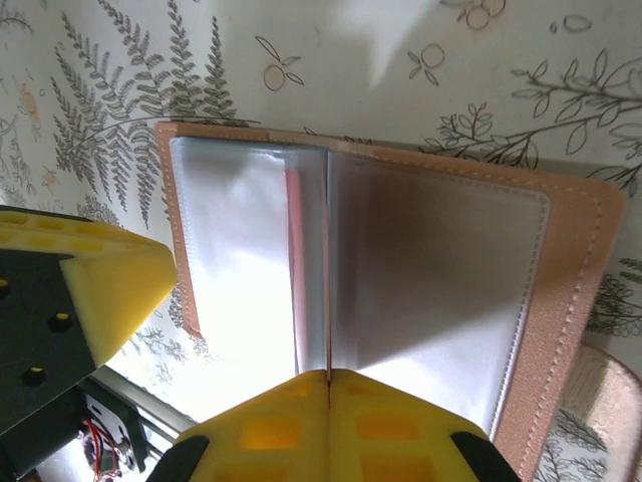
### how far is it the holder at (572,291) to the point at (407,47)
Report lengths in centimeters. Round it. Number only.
7

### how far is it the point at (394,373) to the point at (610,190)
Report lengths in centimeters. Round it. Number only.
8

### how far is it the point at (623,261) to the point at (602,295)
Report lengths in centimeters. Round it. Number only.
1

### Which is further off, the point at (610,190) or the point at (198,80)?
point at (198,80)

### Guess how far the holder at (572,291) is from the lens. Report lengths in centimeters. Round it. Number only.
10

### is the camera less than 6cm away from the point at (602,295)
Nope.

